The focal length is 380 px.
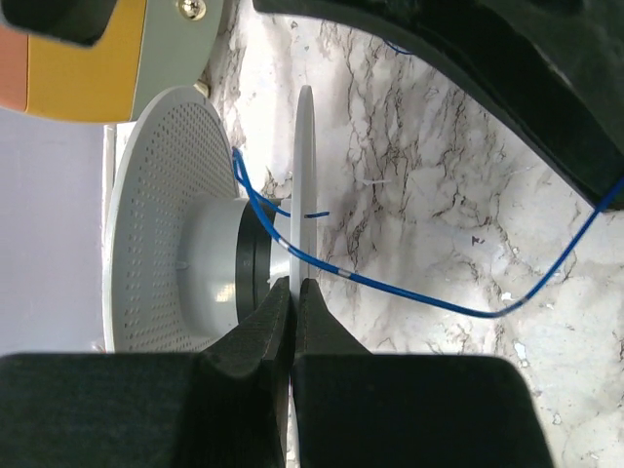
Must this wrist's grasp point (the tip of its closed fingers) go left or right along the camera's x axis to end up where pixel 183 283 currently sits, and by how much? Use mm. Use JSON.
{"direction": "left", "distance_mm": 56}

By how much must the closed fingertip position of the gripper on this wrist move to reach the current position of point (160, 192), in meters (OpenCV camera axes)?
(-0.060, -0.039, 0.015)

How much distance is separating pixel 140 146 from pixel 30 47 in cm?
20.1

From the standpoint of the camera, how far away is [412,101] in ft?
0.964

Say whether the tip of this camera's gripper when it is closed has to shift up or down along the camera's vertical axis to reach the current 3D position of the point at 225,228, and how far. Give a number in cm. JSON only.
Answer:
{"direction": "up", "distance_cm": 2.4}

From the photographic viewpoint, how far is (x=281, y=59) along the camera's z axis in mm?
356

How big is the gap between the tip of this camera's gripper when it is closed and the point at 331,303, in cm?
22.9

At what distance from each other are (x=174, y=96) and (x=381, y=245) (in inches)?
8.29

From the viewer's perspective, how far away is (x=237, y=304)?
186 mm

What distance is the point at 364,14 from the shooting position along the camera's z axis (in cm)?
9.0

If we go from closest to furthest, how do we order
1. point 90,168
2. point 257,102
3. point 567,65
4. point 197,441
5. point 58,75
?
point 197,441, point 567,65, point 58,75, point 257,102, point 90,168

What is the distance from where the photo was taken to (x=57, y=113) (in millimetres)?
299

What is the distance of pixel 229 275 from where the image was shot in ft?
0.602

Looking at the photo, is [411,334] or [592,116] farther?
[411,334]

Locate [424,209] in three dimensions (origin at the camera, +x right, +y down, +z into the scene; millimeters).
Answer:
(87, -23, 304)

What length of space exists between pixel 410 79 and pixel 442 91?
2.7cm

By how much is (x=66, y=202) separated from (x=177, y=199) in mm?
484

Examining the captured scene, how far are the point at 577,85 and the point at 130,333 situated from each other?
0.160m

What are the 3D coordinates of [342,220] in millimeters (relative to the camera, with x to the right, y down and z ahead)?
(25, -16, 349)

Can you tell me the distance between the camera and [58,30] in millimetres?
89

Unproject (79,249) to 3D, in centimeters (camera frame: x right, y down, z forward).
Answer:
(-37.4, 1.7, 60.1)

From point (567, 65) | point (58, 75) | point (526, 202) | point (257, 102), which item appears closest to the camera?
point (567, 65)

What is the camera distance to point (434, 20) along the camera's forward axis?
0.088 meters

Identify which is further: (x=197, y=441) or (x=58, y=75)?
(x=58, y=75)

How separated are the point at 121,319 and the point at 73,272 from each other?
0.568m

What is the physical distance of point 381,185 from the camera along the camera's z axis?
1.053ft

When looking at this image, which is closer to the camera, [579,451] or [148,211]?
[148,211]
